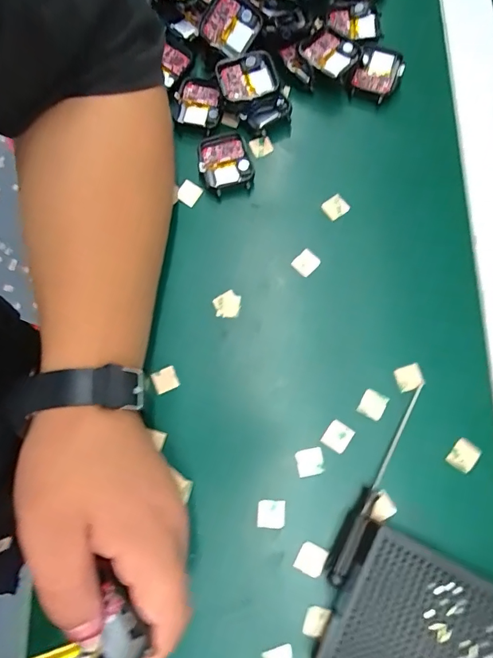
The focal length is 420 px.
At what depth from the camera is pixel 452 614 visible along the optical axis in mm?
231

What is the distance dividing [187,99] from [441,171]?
20.7cm

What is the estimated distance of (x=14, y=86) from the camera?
21.3 cm

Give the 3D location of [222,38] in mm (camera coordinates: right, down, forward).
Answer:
(-18, -219, 325)

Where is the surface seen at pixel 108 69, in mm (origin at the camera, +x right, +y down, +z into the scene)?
(-77, -144, 240)

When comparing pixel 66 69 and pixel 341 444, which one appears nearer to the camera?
pixel 66 69

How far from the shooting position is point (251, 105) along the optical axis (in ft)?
1.03

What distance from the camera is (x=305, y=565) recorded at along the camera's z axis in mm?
254

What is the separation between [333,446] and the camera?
27.1cm

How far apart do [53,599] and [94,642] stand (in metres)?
0.04

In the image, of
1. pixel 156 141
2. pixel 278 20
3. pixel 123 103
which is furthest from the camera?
pixel 278 20

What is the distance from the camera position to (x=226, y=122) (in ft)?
1.10

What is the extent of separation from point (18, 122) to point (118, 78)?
0.06 metres

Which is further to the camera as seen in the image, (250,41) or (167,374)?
(250,41)

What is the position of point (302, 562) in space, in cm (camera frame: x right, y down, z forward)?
(3.5, 14.3, 25.5)

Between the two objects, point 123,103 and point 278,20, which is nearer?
point 123,103

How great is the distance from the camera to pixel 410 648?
0.23m

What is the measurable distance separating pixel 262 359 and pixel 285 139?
20.5 cm

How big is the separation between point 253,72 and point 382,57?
10.5cm

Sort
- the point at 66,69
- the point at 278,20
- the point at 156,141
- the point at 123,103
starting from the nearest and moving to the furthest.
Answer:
1. the point at 66,69
2. the point at 123,103
3. the point at 156,141
4. the point at 278,20

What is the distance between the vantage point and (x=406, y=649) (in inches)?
9.01

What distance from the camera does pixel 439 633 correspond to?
0.751 ft

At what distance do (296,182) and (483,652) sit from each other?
34.5 centimetres
